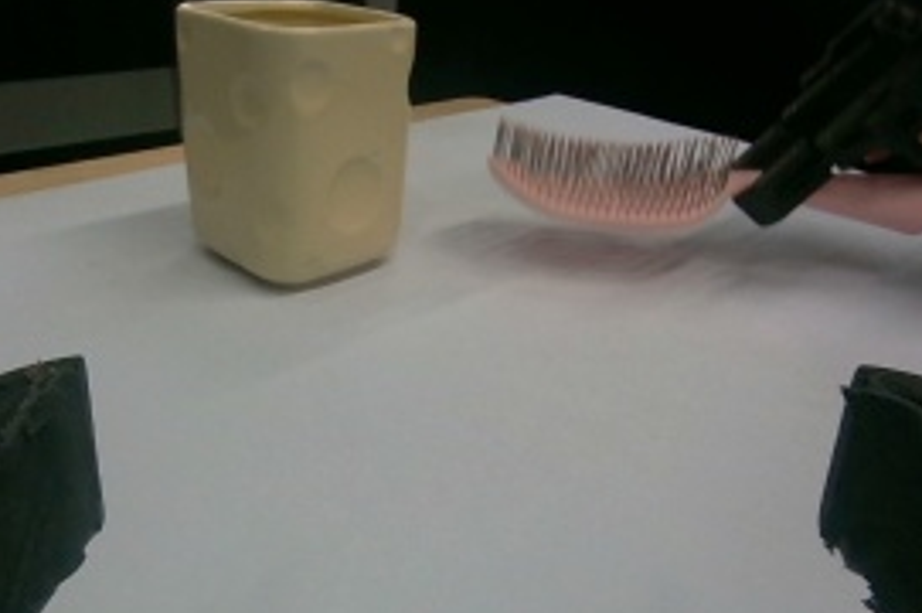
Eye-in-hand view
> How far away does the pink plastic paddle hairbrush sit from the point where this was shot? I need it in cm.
35.6 centimeters
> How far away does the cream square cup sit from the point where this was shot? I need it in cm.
27.8 centimeters
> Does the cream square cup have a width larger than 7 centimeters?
yes
